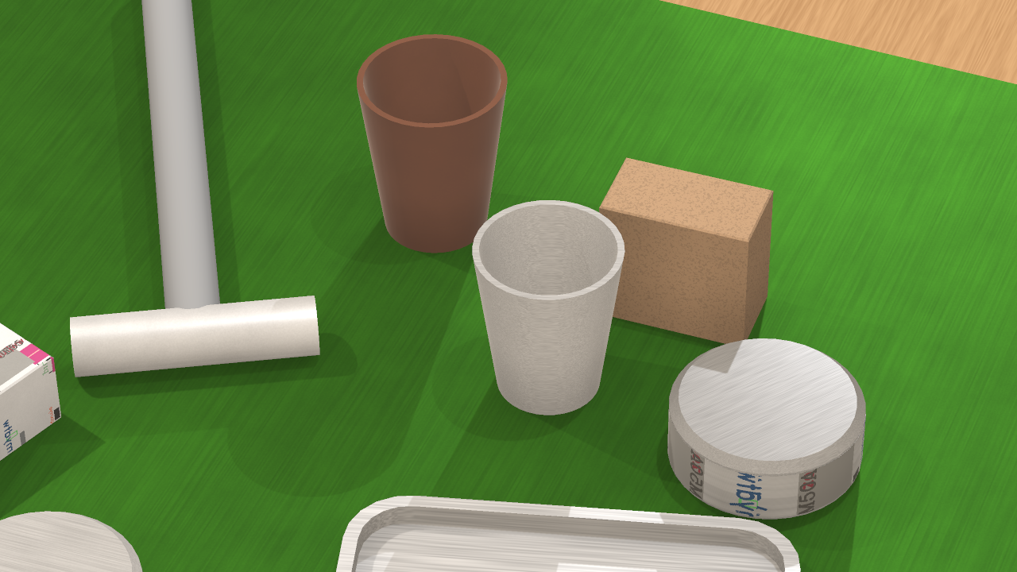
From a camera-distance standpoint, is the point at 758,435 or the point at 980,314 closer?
the point at 758,435

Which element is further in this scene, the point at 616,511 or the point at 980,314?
the point at 980,314

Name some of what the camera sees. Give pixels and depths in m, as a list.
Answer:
- hammer (187,241): 1.565 m
- can (766,428): 1.455 m

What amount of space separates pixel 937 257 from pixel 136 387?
1.237 ft

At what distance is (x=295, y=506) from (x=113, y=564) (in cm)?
10.3

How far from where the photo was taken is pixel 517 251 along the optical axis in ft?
4.958

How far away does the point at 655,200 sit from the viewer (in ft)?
4.996

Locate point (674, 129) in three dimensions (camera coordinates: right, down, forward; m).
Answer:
(0.081, -0.077, 1.664)

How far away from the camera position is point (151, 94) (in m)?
1.657

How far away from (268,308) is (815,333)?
249 millimetres

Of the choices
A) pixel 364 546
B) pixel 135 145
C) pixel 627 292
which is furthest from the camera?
pixel 135 145

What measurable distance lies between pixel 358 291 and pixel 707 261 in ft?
0.554

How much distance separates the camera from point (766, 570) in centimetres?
143.7

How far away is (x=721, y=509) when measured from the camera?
1462mm

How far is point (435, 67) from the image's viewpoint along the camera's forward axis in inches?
62.64

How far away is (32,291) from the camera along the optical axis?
5.178 feet

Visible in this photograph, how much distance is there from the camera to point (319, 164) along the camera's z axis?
1.646 metres

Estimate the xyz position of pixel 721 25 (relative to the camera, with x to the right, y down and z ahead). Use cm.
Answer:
(10.8, -13.2, 172.6)
